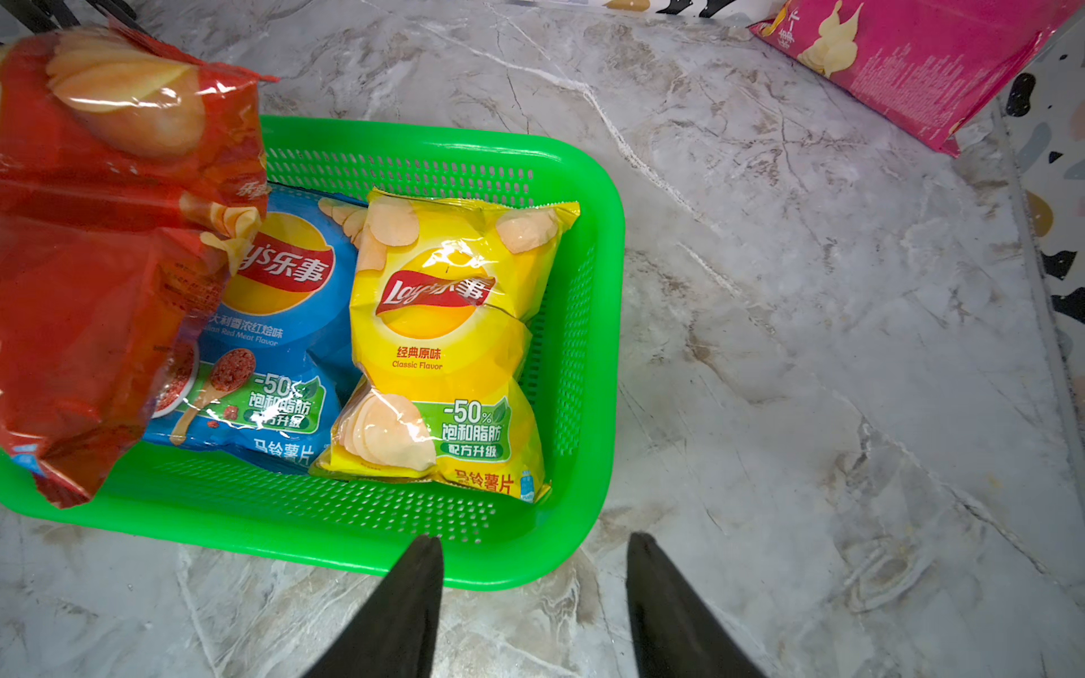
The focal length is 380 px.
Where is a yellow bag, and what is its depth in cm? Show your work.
Position in the image: (454, 260)
Opposite edges: (430, 479), (461, 200)
Span in pixels = √((461 - 430)² + (479 - 200)²) = 281 px
Actual span ≈ 18.2 cm
Depth = focal length · actual span / span in pixels = 380 · 18.2 / 281 = 24.6 cm
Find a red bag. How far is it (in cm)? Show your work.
Position in the image: (133, 175)
Opposite edges: (133, 32), (133, 443)
Span in pixels = 443 - 32 = 411 px
Actual span ≈ 18.9 cm
Depth = focal length · actual span / span in pixels = 380 · 18.9 / 411 = 17.5 cm
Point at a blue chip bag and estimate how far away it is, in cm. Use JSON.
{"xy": [257, 389], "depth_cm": 25.4}
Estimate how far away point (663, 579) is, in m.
0.08
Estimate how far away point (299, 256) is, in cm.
26.9
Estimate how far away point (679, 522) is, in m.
0.28
